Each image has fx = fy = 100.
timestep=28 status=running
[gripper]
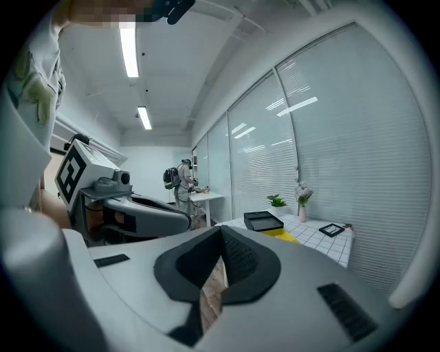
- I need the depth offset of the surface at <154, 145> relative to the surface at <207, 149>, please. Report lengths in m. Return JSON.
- {"value_m": 1.15}
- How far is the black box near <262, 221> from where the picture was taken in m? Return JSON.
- {"value_m": 0.66}
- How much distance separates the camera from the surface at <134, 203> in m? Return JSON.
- {"value_m": 0.10}
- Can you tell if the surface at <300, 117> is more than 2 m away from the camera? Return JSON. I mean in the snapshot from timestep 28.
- {"value": false}
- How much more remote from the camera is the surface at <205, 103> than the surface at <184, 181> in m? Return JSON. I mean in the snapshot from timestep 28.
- {"value_m": 0.87}
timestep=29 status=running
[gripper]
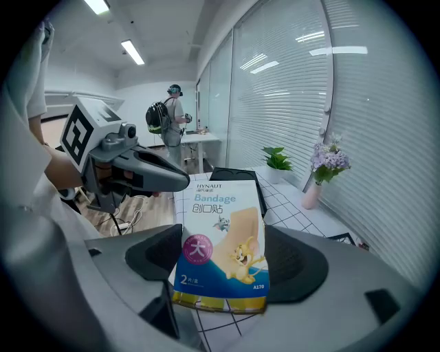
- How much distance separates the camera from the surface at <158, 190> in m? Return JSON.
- {"value_m": 0.13}
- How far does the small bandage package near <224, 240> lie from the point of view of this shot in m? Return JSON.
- {"value_m": 0.09}
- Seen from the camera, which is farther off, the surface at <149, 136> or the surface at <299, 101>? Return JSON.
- {"value": "surface at <149, 136>"}
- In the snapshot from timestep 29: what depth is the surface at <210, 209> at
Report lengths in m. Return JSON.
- {"value_m": 0.10}
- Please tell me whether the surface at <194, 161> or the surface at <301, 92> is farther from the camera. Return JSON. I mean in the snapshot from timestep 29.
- {"value": "surface at <194, 161>"}
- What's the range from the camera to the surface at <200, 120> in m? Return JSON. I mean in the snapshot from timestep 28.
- {"value_m": 3.37}
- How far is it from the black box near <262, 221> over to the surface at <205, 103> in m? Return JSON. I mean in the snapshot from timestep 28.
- {"value_m": 3.63}
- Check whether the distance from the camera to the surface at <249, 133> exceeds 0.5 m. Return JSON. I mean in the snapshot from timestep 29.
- {"value": true}
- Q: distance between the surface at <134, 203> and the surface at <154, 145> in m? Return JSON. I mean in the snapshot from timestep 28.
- {"value_m": 5.04}
